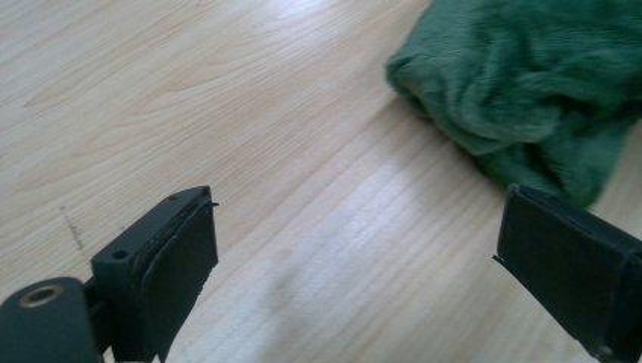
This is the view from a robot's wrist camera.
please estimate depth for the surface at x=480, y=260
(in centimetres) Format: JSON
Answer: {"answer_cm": 14.8}
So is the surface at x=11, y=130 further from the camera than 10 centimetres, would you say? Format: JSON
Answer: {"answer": true}
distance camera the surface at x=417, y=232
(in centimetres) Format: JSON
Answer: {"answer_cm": 15.5}
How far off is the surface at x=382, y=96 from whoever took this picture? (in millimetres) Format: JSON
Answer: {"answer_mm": 188}
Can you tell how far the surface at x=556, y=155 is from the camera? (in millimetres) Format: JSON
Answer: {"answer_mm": 137}
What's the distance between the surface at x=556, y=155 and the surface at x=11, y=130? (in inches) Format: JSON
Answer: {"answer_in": 11.4}
